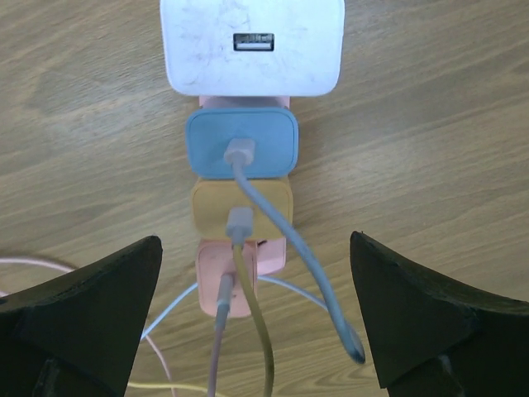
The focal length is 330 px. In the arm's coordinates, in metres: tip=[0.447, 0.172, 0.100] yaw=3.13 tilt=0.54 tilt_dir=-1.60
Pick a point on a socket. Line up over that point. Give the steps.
Socket: at (273, 127)
Spot straight below the gripper: (254, 237)
Offset right in the picture ≈ 0.009 m
Offset up in the picture ≈ 0.051 m
Picture right, in the arm's axes = (cos(yaw), sin(yaw)) = (cos(3.13), sin(3.13)) = (-1.000, 0.012)
Picture up, in the arm's axes = (-sin(yaw), cos(yaw)) = (-0.012, -1.000)
Move = offset right × picture right + offset up × picture up = 0.009 × (-1.000, 0.012) + 0.051 × (-0.012, -1.000) = (-0.010, -0.051) m
Target = tip + move = (0.447, 0.172) + (-0.010, -0.051) = (0.437, 0.121) m
Length of the move = √((-0.010)² + (-0.051)²) = 0.052 m
Lined up before the move (within 0.02 m)? 0.052 ≥ 0.02, so no
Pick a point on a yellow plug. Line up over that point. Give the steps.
Yellow plug: at (213, 198)
Spot straight below the gripper: (254, 237)
Offset right in the picture ≈ -0.017 m
Offset up in the picture ≈ 0.021 m
Picture right, in the arm's axes = (cos(yaw), sin(yaw)) = (cos(3.13), sin(3.13)) = (-1.000, 0.012)
Picture up, in the arm's axes = (-sin(yaw), cos(yaw)) = (-0.012, -1.000)
Move = offset right × picture right + offset up × picture up = -0.017 × (-1.000, 0.012) + 0.021 × (-0.012, -1.000) = (0.017, -0.021) m
Target = tip + move = (0.447, 0.172) + (0.017, -0.021) = (0.464, 0.151) m
Length of the move = √(0.017² + (-0.021)²) = 0.027 m
Lined up before the move (within 0.02 m)? 0.027 ≥ 0.02, so no
